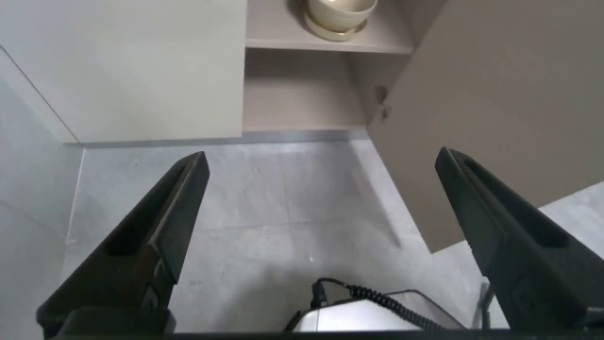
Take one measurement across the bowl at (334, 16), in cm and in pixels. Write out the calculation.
True size ≈ 11.6 cm
Opposite edges: (311, 16), (368, 16)
Apparent size = 368 - 311 = 57 px
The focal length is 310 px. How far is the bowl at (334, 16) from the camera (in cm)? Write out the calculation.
Distance from the camera = focal length * true size / apparent size = 310 * 11.6 / 57 = 63.1 cm
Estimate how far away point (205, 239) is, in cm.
79.1
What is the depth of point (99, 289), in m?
0.071
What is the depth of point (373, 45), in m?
0.650
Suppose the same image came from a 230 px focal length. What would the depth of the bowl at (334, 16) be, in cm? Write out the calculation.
Distance from the camera = focal length * true size / apparent size = 230 * 11.6 / 57 = 46.8 cm
